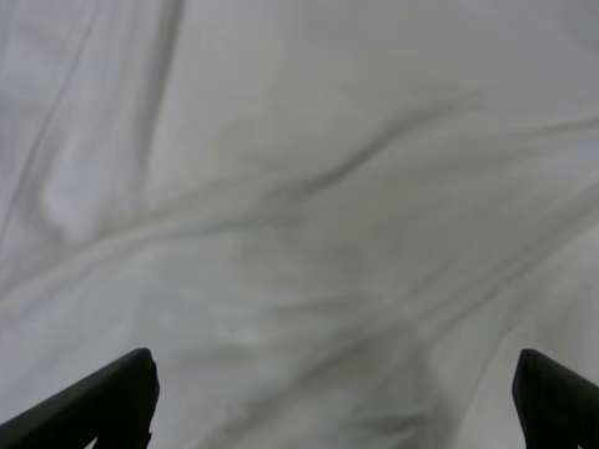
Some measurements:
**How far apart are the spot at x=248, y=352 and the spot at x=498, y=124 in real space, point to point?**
around 24.9 centimeters

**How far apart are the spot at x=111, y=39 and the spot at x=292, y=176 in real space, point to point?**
around 11.7 centimeters

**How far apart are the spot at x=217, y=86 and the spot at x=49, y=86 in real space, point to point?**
around 8.0 centimeters

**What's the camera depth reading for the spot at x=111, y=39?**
around 21.7 centimeters

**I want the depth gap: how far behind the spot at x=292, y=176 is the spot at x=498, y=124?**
around 6.1 centimeters

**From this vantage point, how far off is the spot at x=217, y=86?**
around 23.3 centimeters

